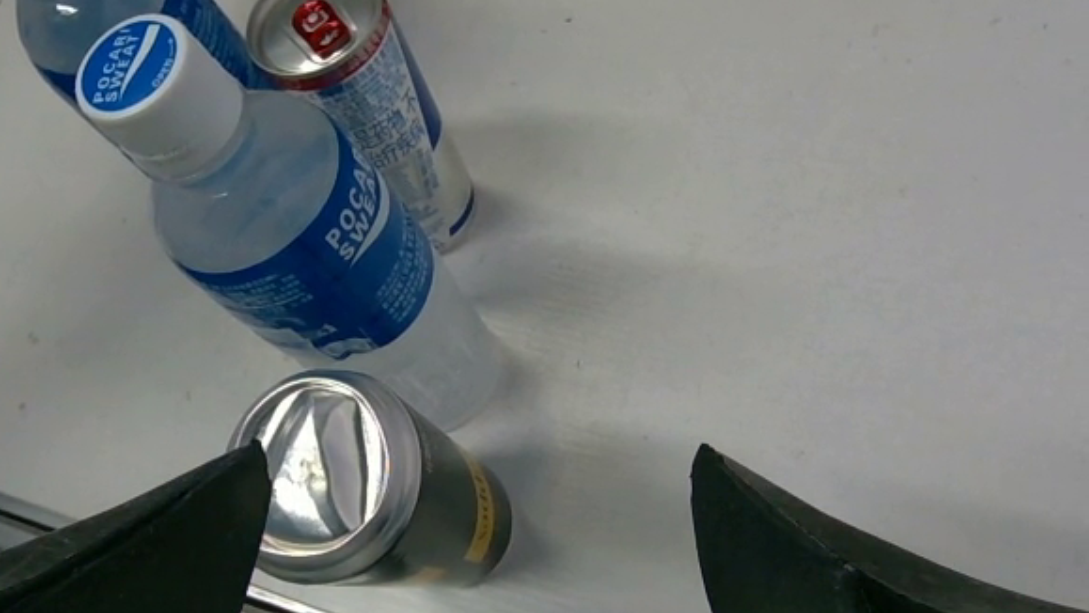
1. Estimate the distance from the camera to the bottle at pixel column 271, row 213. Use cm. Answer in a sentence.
It's 18.8 centimeters away.
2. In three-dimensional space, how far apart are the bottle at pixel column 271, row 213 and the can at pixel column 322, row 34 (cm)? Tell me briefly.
Around 10.1 centimeters.
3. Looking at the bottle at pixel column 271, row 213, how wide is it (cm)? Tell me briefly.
Somewhere near 5.7 centimeters.
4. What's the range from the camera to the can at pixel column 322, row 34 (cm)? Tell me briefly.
Looks like 25.4 centimeters.
